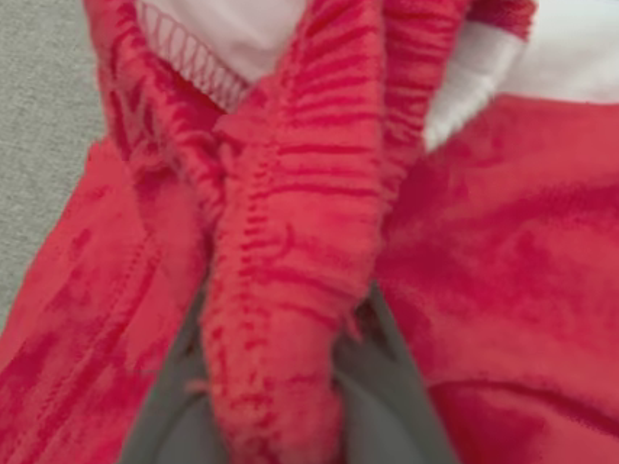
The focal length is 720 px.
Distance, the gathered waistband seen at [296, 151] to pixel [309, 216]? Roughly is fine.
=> 0.01 meters
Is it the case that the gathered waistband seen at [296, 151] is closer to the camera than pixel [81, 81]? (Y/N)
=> Y
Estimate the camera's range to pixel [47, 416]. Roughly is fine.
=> 0.16 meters
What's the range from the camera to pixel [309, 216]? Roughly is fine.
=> 0.08 meters
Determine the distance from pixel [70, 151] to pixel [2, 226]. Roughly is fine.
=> 0.03 meters
